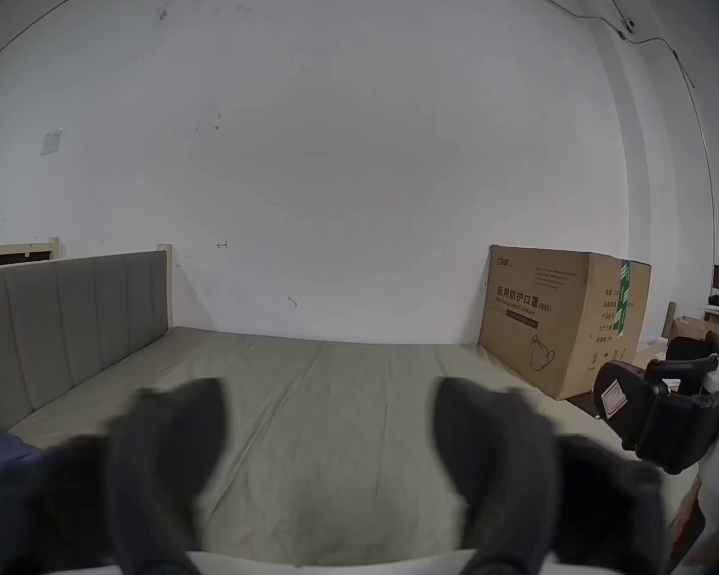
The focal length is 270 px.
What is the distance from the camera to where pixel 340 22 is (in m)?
0.947

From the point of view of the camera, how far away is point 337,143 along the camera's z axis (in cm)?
107.1

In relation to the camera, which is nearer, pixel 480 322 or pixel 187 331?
pixel 187 331

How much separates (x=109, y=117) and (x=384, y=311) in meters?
1.815

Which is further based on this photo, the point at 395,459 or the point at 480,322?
the point at 480,322

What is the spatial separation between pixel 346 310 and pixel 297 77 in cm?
110.1

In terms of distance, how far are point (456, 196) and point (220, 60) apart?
134.6 centimetres

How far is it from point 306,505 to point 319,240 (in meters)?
0.961

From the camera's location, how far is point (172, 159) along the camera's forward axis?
979 millimetres

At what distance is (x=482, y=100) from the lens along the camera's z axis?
1098mm

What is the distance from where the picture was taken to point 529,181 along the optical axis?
1198 millimetres

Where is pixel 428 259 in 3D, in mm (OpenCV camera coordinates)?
(314, -125, 1215)

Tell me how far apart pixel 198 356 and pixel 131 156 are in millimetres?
1065

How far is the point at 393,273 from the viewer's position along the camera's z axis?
120.3 centimetres

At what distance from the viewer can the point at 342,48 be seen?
0.980 m

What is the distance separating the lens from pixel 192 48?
2.850ft

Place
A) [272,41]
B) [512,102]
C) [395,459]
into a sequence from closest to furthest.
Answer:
1. [395,459]
2. [272,41]
3. [512,102]

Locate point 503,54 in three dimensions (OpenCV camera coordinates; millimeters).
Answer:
(881, -1290, 1055)

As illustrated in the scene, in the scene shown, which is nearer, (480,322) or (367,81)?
(367,81)

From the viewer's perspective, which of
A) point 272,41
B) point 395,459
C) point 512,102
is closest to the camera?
point 395,459

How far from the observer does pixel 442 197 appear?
1170 mm

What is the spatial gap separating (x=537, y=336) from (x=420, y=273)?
1.871 ft

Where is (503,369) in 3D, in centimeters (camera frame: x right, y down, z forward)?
(59.0, 34.0, 100.6)
